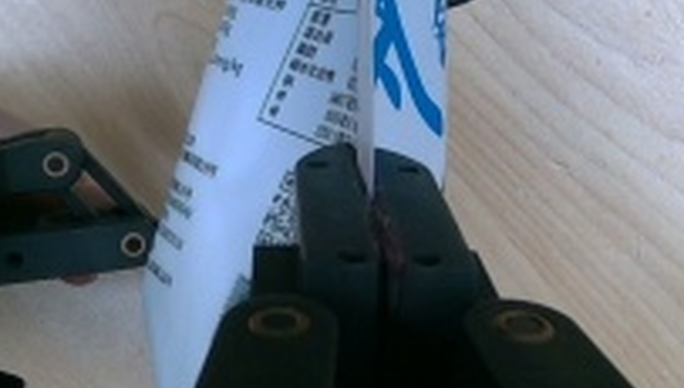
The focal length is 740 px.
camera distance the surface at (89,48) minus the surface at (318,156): 13.1 cm
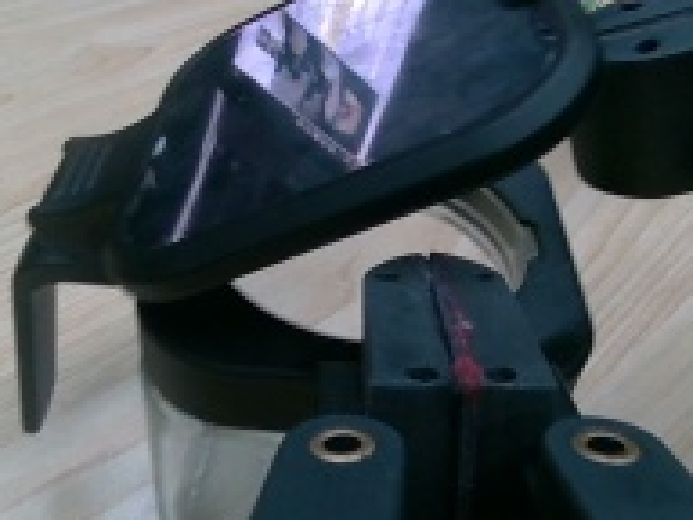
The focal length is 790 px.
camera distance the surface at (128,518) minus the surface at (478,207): 2.8 cm
